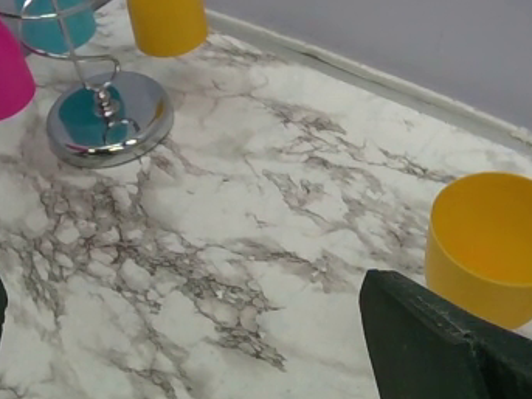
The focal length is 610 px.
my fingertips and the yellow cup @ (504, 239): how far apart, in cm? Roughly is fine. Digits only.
32

